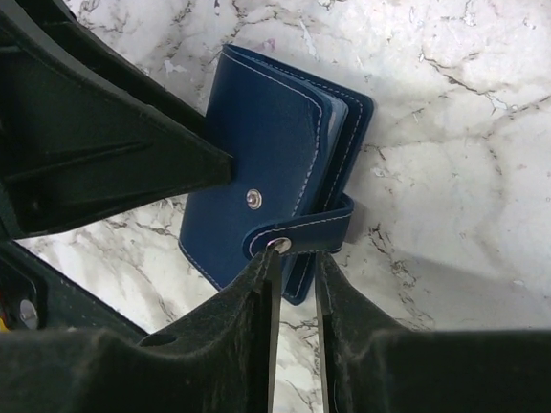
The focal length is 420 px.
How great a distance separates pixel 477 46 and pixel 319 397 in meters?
0.174

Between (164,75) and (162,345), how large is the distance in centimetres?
19.5

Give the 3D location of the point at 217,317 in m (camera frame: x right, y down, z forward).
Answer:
(-0.012, 0.023, 0.087)

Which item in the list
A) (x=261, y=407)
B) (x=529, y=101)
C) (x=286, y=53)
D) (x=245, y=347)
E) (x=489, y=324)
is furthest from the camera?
(x=286, y=53)

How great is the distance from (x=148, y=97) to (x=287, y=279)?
0.102 m

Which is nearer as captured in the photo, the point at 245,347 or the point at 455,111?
the point at 245,347

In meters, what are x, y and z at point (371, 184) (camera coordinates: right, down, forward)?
(0.040, -0.009, 0.169)

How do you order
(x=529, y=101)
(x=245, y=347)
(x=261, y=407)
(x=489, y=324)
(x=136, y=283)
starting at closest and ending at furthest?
(x=245, y=347)
(x=261, y=407)
(x=529, y=101)
(x=489, y=324)
(x=136, y=283)

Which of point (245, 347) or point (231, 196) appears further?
point (231, 196)

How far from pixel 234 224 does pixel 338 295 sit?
0.098 metres

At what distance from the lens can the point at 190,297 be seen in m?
0.256

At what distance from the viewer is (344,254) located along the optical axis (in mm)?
183

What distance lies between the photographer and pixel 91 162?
16.0 centimetres

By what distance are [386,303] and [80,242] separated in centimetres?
24.5

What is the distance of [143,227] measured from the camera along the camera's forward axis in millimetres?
272

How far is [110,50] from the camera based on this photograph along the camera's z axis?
0.184m

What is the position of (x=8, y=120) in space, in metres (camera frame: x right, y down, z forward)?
(-0.088, -0.028, 0.145)

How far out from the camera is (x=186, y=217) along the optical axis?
21.7 centimetres

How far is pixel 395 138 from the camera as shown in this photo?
0.160 meters

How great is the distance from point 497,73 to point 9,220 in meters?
0.174

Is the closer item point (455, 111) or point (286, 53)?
point (455, 111)

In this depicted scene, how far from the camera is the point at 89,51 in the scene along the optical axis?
17.7 centimetres

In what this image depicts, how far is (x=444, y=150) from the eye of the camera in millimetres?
149
